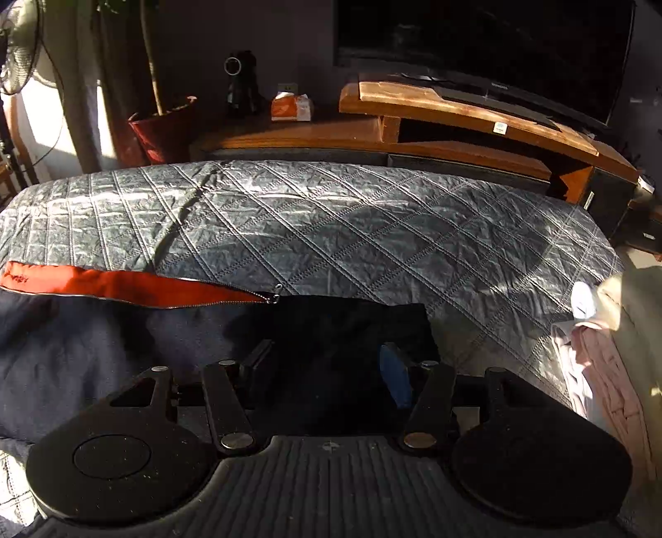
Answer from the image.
Question: Between the dark screen @ [497, 50] and the wooden TV stand @ [455, 120], how far is it?
A) 33 centimetres
B) 66 centimetres
Answer: A)

Question: Distance, the surface at [574, 176] to the surface at [312, 207]?
A) 109 centimetres
B) 523 centimetres
C) 239 centimetres
Answer: A)

Question: What depth would a depth sensor at the camera report for the dark screen @ [497, 50]?
A) 65 centimetres
B) 133 centimetres
Answer: A)

Question: Tell me the distance from the viewpoint to the wooden TV stand @ [455, 120].
A) 231 centimetres
B) 72 centimetres
C) 157 centimetres
D) 106 centimetres
Answer: B)

Question: Estimate depth: the surface at [81, 201].
A) 130 centimetres
B) 56 centimetres
C) 85 centimetres
D) 37 centimetres
Answer: D)

Question: Is the surface at [449, 86] less than 45 centimetres out from the lens?
A) Yes
B) No
Answer: B)

Question: The surface at [312, 207] is how far from the camera?
A) 34 centimetres
B) 51 centimetres
Answer: A)

